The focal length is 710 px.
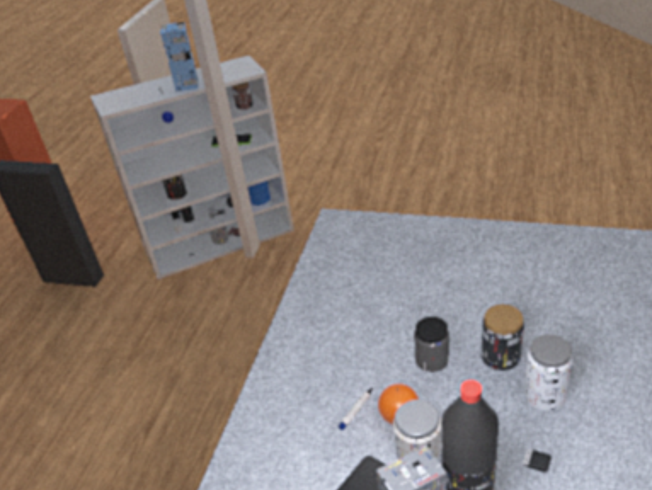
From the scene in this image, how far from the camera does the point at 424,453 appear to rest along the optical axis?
111.4 centimetres

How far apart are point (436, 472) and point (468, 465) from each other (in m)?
0.06

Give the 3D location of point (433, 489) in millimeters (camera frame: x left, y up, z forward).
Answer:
(-167, -382, 1089)

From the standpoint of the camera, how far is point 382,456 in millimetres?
1300

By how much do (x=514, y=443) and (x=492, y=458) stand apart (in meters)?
0.24

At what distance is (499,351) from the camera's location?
4.545 feet

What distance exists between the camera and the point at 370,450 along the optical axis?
131.5cm

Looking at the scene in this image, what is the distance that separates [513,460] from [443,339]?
269mm

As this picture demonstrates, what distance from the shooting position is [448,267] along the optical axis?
1.70 meters

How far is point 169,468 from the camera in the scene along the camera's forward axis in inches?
84.65

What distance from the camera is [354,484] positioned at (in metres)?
1.25

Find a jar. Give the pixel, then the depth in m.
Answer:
[417, 427], 1.222 m

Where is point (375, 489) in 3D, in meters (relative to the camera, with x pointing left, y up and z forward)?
(-0.087, -0.431, 1.239)

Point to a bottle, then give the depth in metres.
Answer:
(468, 456), 1.040 metres

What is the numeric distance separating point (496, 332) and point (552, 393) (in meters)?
0.16

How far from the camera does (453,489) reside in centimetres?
110.9
